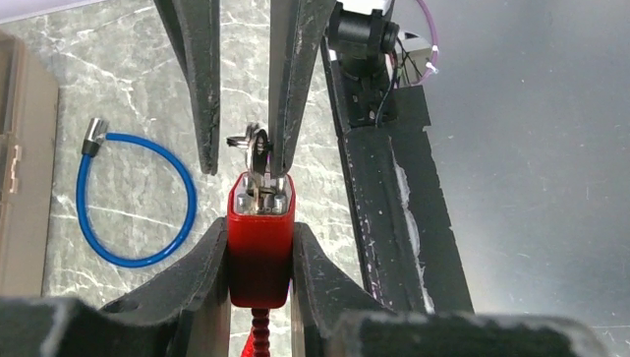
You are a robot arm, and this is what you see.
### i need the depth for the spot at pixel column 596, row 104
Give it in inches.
approximately 23.9in

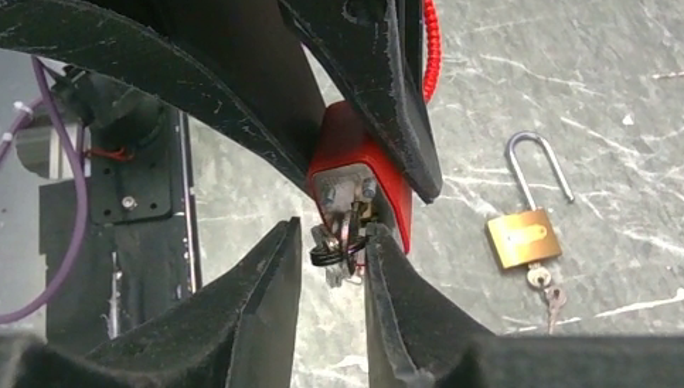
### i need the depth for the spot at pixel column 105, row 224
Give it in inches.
approximately 21.4in

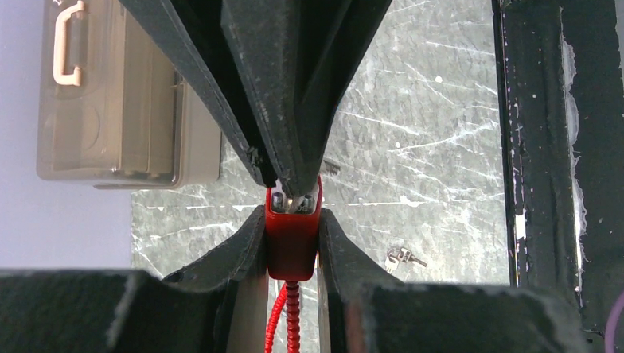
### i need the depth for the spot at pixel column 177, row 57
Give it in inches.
approximately 3.0in

